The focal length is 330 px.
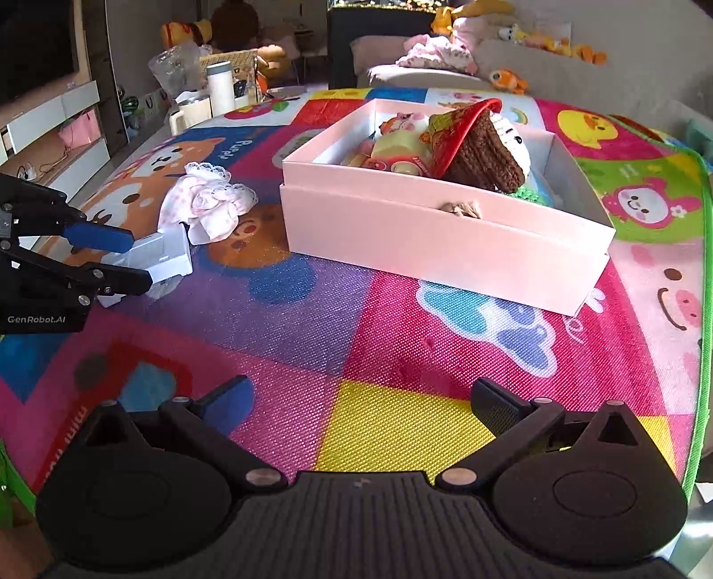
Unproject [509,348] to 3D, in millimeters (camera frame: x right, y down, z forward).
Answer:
(82, 27, 171)

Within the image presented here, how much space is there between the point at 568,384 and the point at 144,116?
3970mm

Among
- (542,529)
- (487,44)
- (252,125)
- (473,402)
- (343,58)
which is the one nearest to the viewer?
(542,529)

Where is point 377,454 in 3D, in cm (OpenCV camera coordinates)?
(0.7, 6.6, 13.2)

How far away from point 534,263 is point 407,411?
108mm

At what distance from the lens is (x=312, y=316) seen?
188 millimetres

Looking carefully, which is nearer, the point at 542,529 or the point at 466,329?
the point at 542,529

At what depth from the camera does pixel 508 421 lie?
9.5 centimetres

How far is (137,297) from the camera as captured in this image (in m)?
0.20

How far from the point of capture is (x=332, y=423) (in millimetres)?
143

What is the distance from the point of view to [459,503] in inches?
1.91

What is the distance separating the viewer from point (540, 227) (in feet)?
0.51

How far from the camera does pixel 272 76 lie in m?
1.88

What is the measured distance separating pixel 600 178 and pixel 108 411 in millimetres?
502

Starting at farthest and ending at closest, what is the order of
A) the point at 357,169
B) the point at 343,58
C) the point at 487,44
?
the point at 343,58, the point at 487,44, the point at 357,169

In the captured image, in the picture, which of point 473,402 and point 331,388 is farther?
point 331,388

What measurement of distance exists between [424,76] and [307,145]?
150.1 centimetres

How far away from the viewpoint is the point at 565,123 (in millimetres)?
417

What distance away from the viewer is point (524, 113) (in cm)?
43.6

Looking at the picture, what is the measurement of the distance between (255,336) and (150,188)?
0.28 meters

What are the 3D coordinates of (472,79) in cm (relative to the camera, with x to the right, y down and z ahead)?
(54.9, -110.4, 131.7)

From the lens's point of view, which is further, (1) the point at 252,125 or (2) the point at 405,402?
(1) the point at 252,125

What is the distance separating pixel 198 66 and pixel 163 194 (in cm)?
84.8
